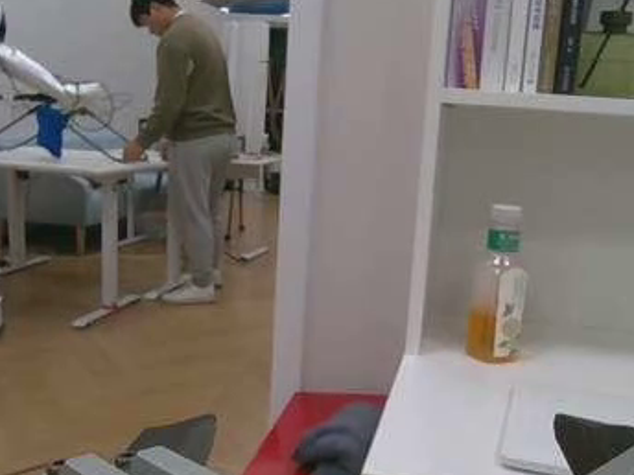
The true length of the orange bottle, not its pixel size, is 20.3 cm.
To fit around the orange bottle, the fingers should spread 6.5 cm.
The camera sees the orange bottle at a depth of 91.2 cm.
